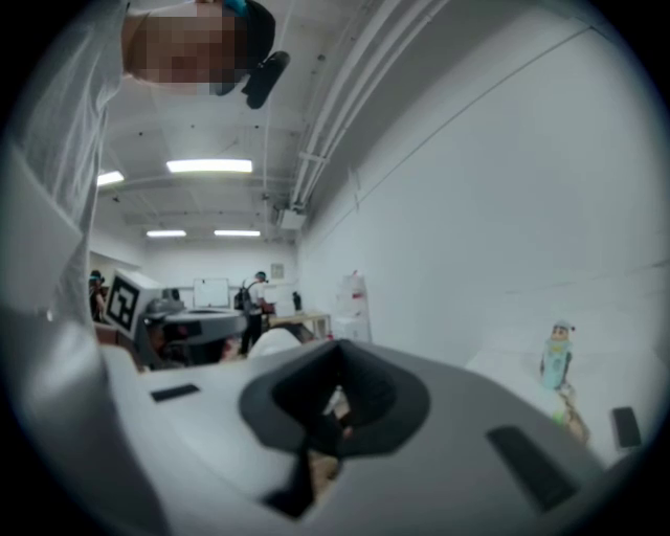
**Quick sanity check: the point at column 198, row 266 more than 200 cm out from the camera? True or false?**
True.

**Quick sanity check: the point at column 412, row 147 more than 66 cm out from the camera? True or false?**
True.

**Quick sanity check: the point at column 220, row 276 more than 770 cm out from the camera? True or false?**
False.

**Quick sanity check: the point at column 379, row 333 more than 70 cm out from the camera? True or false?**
True.

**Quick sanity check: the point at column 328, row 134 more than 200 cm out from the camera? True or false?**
False.

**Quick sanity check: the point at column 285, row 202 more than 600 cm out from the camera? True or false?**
False.

